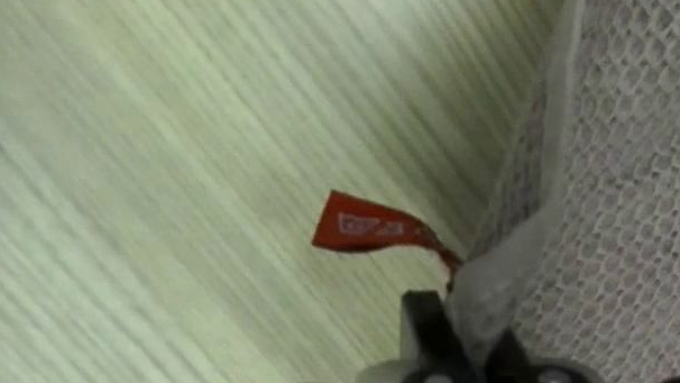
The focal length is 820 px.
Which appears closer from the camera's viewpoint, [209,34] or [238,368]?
[209,34]

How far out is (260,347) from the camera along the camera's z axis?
0.22 metres

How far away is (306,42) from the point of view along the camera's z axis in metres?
0.20

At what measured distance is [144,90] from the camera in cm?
19.6

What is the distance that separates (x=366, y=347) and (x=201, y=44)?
0.09 m

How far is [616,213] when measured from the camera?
0.681 ft

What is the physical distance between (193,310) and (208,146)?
0.04 m

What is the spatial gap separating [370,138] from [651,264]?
3.08 inches

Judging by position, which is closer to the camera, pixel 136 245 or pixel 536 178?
pixel 536 178

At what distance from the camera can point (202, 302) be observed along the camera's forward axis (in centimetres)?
21.1

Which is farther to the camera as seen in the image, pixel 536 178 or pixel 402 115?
pixel 402 115

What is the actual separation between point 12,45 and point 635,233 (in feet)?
0.52

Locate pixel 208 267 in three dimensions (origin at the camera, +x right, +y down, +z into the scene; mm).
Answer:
(-34, 20, 209)

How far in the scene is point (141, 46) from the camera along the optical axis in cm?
19.3

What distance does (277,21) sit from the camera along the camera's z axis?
19.7cm

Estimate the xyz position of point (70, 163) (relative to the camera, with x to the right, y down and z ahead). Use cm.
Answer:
(-6.6, -0.7, 19.8)

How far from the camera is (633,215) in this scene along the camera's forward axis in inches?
8.19

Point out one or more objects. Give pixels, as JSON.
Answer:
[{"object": "small red tag", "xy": [368, 227]}]
